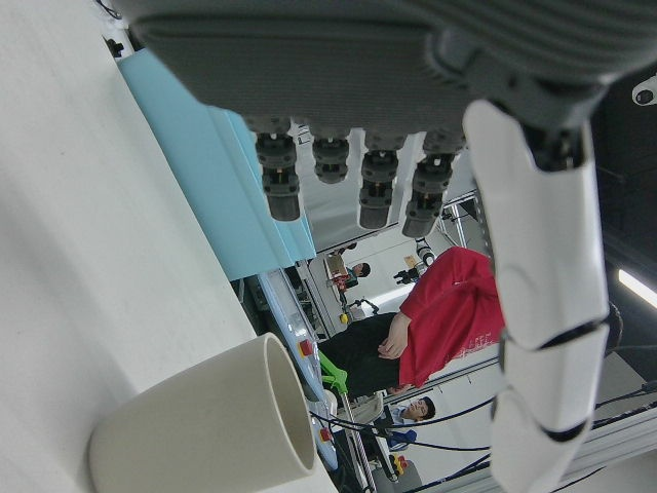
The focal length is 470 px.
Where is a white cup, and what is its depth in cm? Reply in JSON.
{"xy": [222, 426], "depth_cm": 22.4}
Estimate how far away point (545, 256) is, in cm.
7.8
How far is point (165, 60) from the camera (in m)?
0.08
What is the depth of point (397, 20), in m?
0.07
